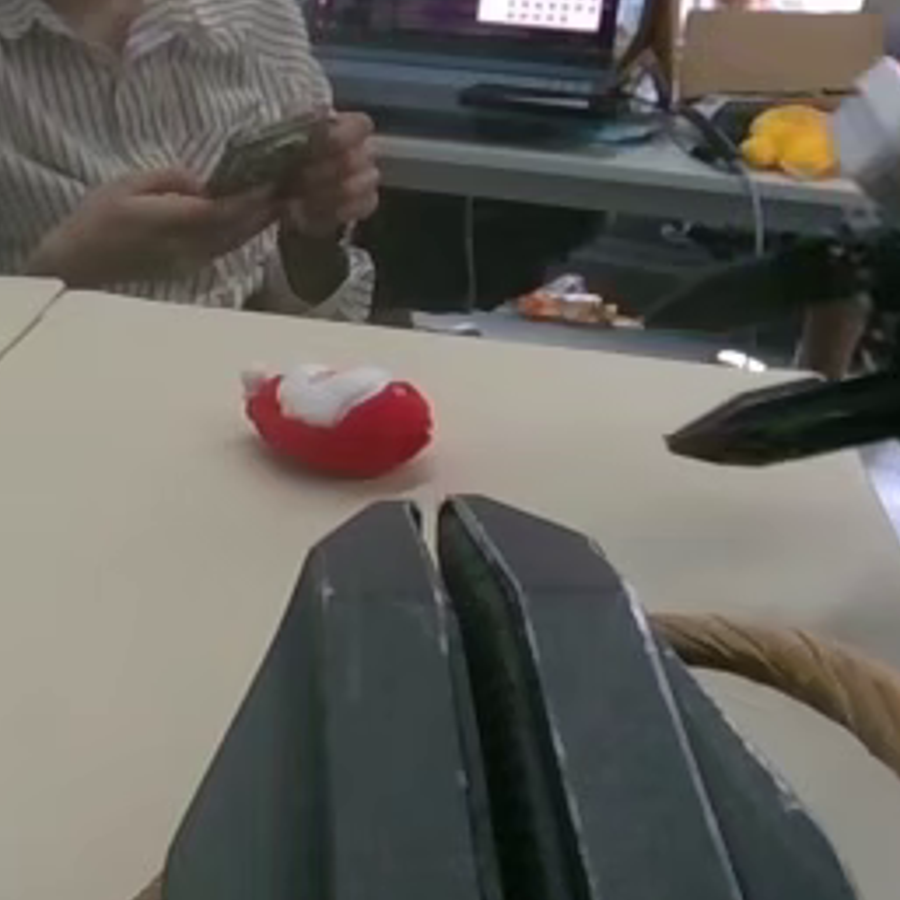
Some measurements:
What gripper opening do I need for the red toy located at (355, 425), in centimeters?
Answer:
4.4
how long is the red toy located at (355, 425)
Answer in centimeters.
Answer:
7.7
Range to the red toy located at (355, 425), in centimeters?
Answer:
57.3
